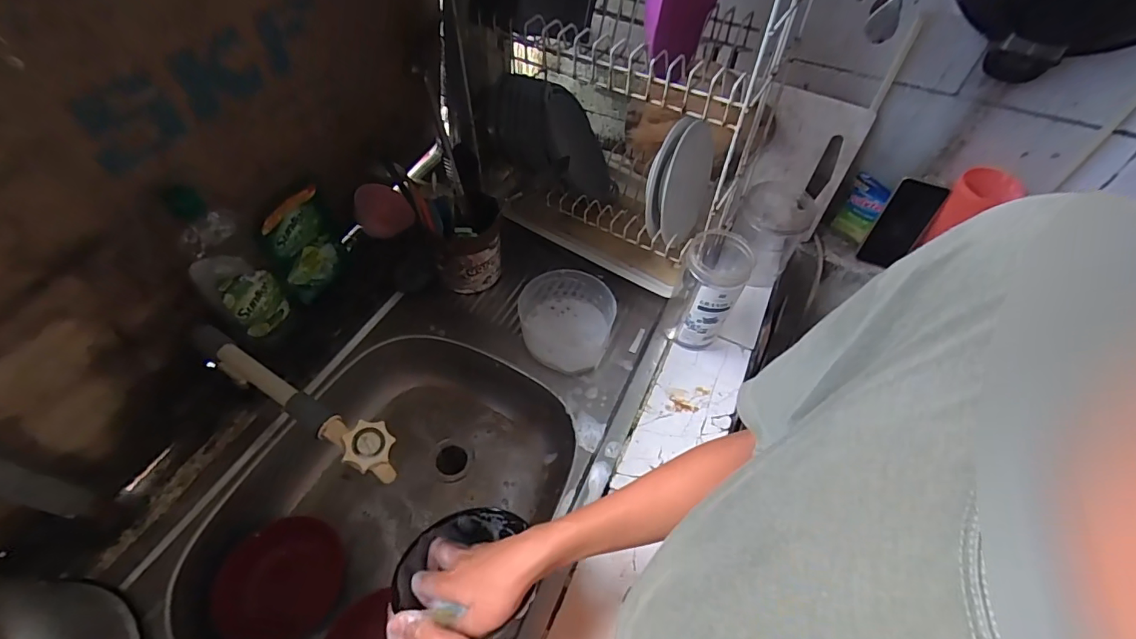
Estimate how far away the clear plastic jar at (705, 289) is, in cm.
70.0
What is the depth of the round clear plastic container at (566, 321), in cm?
73.3
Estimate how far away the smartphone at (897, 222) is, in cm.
84.1
